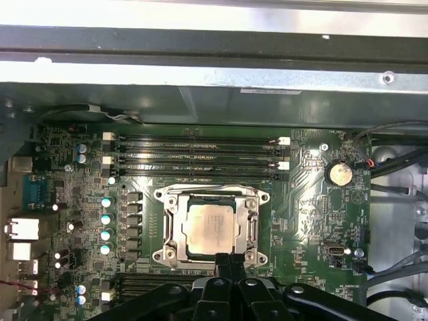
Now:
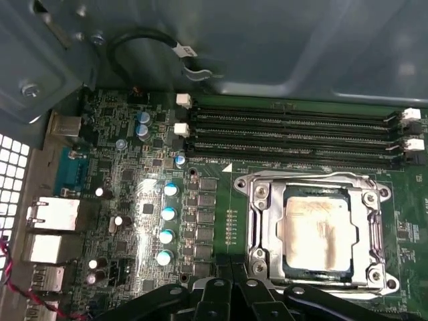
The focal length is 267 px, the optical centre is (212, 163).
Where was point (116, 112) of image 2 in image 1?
[62, 141]
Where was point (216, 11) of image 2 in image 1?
[106, 98]
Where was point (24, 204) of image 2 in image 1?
[1, 224]
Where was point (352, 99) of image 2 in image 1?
[245, 125]
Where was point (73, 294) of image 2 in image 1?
[49, 272]
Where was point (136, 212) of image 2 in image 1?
[85, 217]
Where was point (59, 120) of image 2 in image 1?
[15, 160]
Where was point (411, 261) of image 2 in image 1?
[279, 244]
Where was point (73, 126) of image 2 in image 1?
[26, 165]
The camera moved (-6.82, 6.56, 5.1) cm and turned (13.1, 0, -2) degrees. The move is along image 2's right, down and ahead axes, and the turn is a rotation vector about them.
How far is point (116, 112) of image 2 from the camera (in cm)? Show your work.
Match in image 1: (62, 141)
Lens distortion: small
With the camera's turn undone = (62, 141) rotated by (-13.1, 0, 2) degrees = (61, 197)
Disparity in y = 197 - 112 = 85 px
Pixels from centre = 197 - 163 = 34 px
Depth = (focal length * move down - pixels from centre * move ahead) / disparity = (267 * 6.56 - 34 * 5.1) / 85 = (1751.52 - 173.4) / 85 = 1578.12 / 85 = 18.6 cm
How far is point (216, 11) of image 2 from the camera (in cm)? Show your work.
Match in image 1: (106, 98)
Lens distortion: small
With the camera's turn undone = (106, 98) rotated by (-13.1, 0, 2) degrees = (110, 157)
Disparity in y = 157 - 11 = 146 px
Pixels from centre = 157 - 163 = -6 px
Depth = (focal length * move down - pixels from centre * move ahead) / disparity = (267 * 6.56 - (-6) * 5.1) / 146 = (1751.52 - (-30.6)) / 146 = 1782.12 / 146 = 12.2 cm
